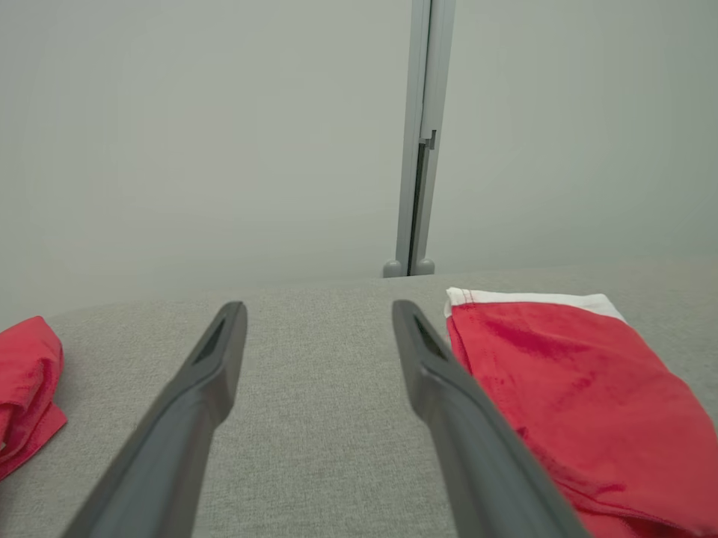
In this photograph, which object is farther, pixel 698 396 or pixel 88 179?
pixel 88 179

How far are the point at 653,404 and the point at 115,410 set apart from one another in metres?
0.361

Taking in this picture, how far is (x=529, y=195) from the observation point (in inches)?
31.50

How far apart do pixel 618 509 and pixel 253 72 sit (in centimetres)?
69.4

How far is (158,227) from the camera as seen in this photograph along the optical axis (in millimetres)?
694

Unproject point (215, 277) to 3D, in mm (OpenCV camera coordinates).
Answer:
(-306, 18, 762)

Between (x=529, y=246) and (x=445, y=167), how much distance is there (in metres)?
0.281

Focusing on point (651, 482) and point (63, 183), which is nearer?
point (651, 482)

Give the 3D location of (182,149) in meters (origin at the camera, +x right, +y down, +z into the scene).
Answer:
(-0.317, -0.215, 0.644)

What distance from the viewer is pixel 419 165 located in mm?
755

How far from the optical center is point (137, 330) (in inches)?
14.34

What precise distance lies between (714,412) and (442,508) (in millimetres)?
219

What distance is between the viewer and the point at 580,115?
74.0cm

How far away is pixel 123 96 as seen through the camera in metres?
0.592

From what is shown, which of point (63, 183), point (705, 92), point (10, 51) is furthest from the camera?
point (705, 92)

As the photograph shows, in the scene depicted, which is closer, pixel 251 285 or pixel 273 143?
pixel 273 143

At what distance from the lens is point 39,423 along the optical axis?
0.232 m

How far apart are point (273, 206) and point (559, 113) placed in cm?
57.4

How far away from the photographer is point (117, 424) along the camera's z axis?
0.248 m

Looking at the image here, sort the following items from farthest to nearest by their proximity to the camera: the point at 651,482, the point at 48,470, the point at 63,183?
the point at 63,183 → the point at 48,470 → the point at 651,482

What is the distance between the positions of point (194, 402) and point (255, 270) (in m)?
0.728

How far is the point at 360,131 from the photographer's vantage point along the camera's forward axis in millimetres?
688

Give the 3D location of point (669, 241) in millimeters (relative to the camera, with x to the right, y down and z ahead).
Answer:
(733, -64, 908)
